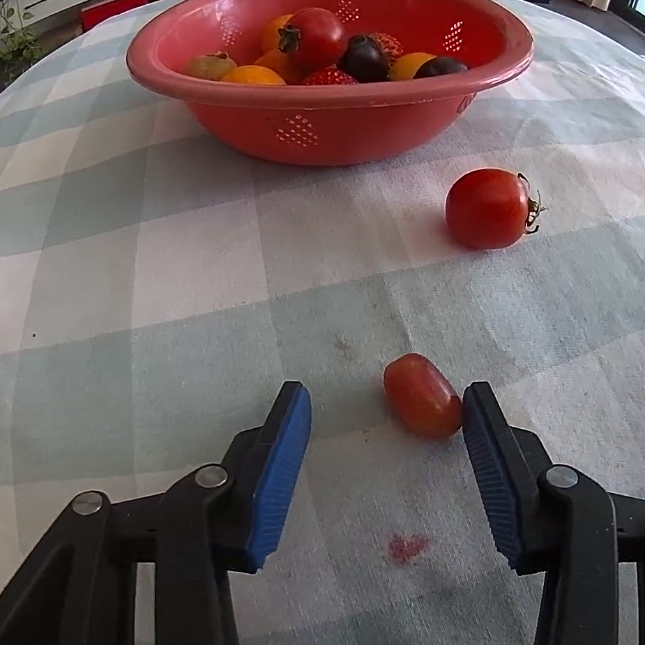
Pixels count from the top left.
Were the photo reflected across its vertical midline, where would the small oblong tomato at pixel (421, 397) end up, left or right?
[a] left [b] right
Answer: [a]
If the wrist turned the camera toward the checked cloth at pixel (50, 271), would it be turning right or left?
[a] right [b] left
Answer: [b]
